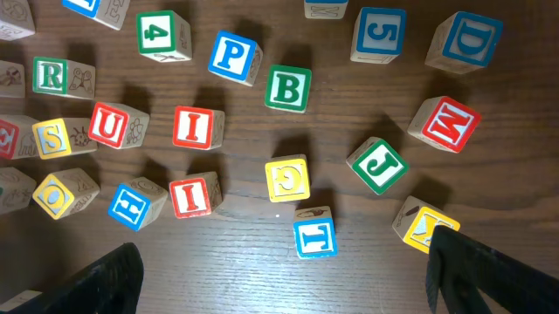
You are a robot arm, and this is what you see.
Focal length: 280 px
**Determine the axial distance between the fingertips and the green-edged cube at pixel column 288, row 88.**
About 13.2 cm

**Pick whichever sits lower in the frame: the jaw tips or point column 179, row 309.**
Point column 179, row 309

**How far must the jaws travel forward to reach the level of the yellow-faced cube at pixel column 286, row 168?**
About 11.4 cm

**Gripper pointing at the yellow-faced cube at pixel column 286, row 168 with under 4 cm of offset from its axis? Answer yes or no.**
Yes

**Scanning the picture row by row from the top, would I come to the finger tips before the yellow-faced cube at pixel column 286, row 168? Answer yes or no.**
No

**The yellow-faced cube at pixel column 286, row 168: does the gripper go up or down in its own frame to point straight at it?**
Down

